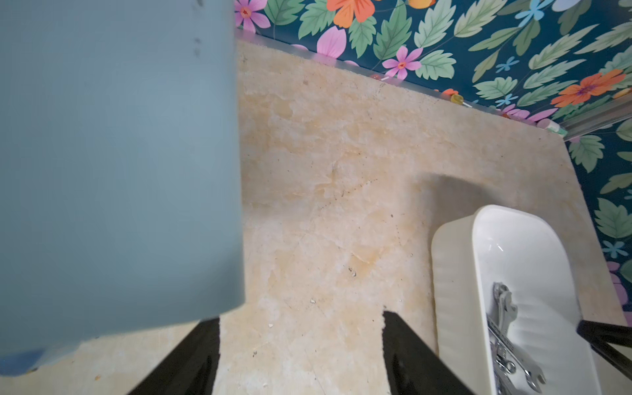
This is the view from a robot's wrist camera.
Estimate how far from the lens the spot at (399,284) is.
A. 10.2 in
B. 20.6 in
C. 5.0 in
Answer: A
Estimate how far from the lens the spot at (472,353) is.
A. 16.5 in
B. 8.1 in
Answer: B
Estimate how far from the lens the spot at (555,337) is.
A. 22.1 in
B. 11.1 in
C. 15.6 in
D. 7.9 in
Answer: B
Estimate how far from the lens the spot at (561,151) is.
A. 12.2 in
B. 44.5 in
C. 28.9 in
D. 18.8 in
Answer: D
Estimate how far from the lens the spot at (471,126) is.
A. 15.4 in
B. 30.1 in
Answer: A
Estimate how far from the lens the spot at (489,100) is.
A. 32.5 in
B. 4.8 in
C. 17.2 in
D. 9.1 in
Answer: C
